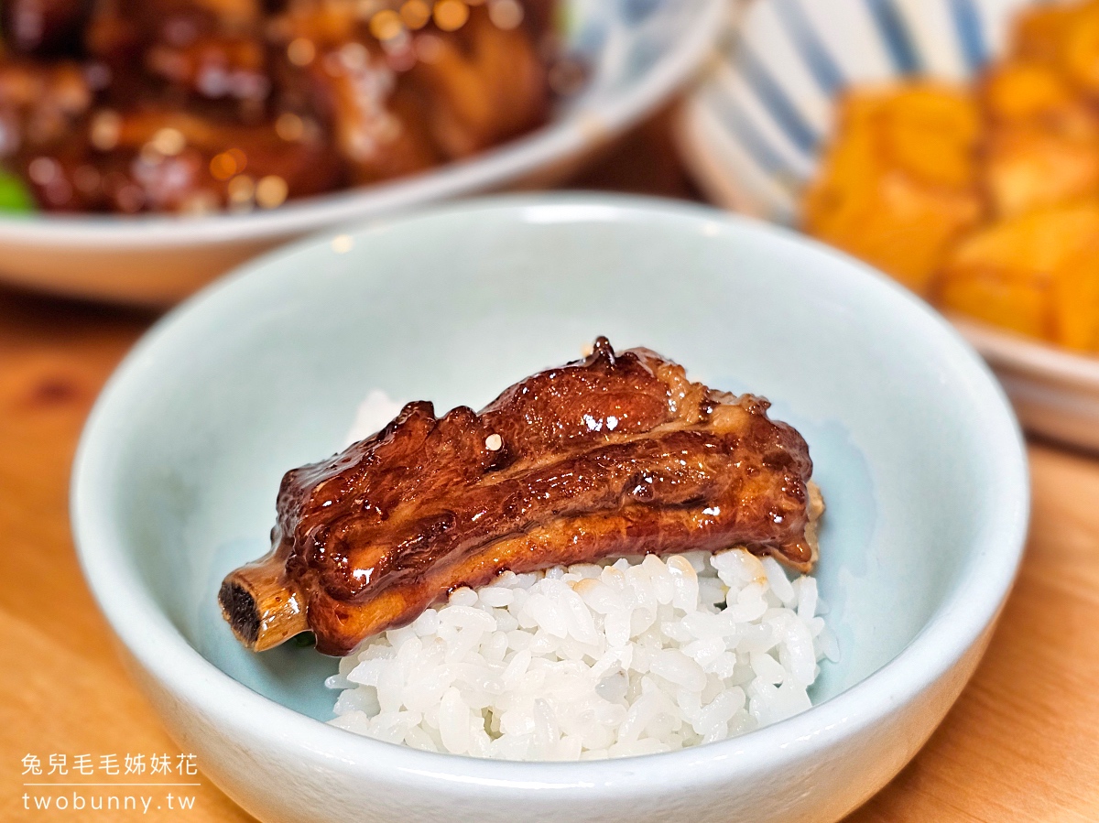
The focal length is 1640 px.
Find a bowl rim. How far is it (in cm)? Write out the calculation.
Location: (617, 773)
Edge pixels: (90, 575), (1020, 555)
Apparent size = √((1020 − 90)² + (575 − 555)²) = 930 px
Real size ≈ 10.3 cm
Distance from the camera = focal length × real size ÷ apparent size = 1640 × 10.3 ÷ 930 = 18.2 cm
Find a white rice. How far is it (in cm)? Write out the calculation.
Location: (595, 663)
Edge pixels: (328, 685), (829, 632)
Apparent size = √((829 − 328)² + (685 − 632)²) = 504 px
Real size ≈ 6.0 cm
Distance from the camera = focal length × real size ÷ apparent size = 1640 × 6.0 ÷ 504 = 19.5 cm
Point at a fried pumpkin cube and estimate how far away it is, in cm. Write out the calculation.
Location: (899, 179)
Edge pixels: (873, 263), (928, 82)
Apparent size = √((928 − 873)² + (263 − 82)²) = 189 px
Real size ≈ 3.5 cm
Distance from the camera = focal length × real size ÷ apparent size = 1640 × 3.5 ÷ 189 = 30.4 cm
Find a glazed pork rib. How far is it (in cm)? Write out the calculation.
Location: (522, 495)
Edge pixels: (223, 583), (795, 434)
Apparent size = √((795 − 223)² + (583 − 434)²) = 591 px
Real size ≈ 7.3 cm
Distance from the camera = focal length × real size ÷ apparent size = 1640 × 7.3 ÷ 591 = 20.3 cm
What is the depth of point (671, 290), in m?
0.25
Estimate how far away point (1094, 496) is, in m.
0.26
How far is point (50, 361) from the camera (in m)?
0.32
